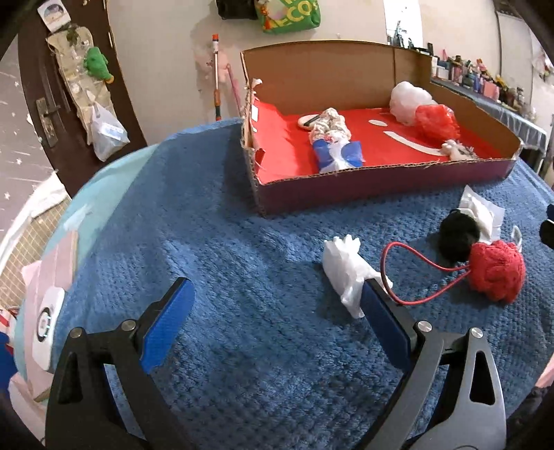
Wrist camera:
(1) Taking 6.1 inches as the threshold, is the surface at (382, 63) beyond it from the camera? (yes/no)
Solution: Yes.
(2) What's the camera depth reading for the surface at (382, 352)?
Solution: Roughly 3.5 inches.
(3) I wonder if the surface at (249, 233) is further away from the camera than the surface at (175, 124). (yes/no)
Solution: No.
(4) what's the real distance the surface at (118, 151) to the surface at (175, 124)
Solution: Roughly 17.0 inches.
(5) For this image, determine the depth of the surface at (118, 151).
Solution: Roughly 38.8 inches.
